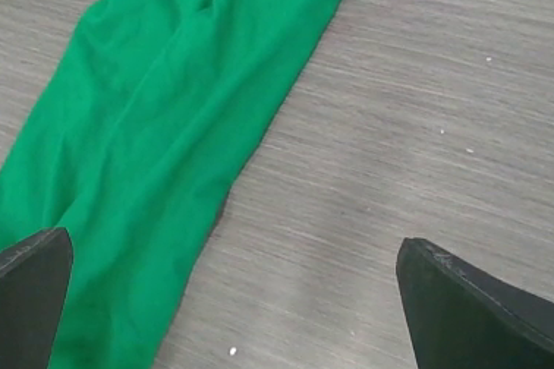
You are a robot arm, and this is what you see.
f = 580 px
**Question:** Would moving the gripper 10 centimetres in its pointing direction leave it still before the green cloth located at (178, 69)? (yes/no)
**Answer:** Yes

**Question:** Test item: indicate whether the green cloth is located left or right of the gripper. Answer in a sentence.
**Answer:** Pretty sure it's left.

